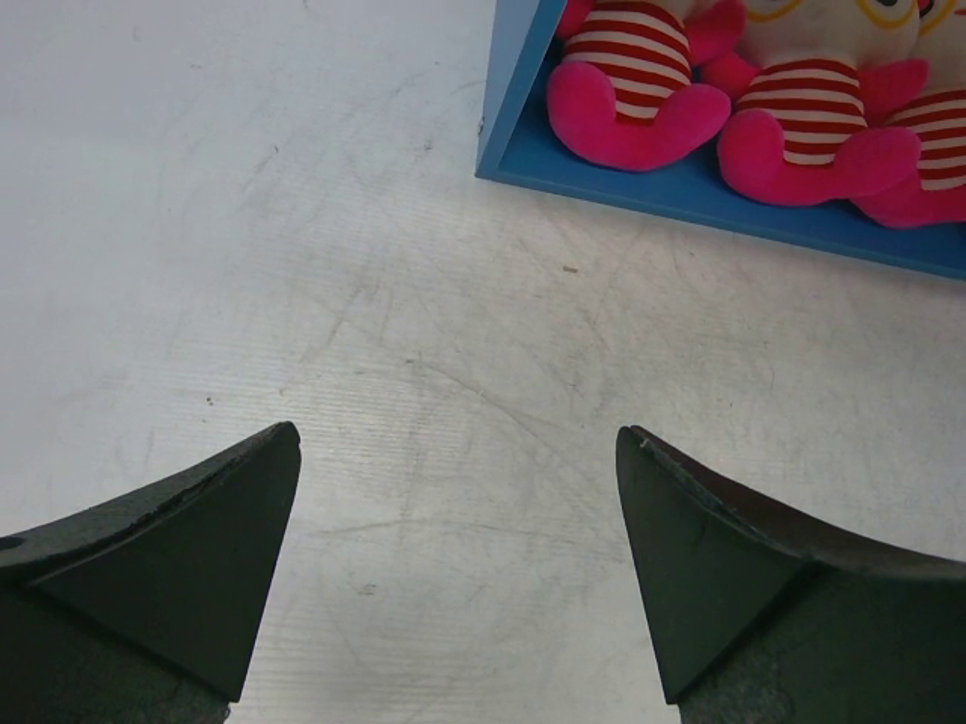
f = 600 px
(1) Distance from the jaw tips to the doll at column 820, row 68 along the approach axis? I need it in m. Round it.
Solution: About 0.29 metres.
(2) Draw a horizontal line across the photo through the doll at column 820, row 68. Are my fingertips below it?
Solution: Yes.
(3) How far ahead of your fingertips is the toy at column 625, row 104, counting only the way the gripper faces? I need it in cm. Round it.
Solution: The toy at column 625, row 104: 26 centimetres.
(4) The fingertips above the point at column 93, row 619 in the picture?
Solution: Yes.
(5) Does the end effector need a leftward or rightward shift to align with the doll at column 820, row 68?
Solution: Right, no doubt.
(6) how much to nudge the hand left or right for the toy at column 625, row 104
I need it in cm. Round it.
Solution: Should be 9 centimetres right.
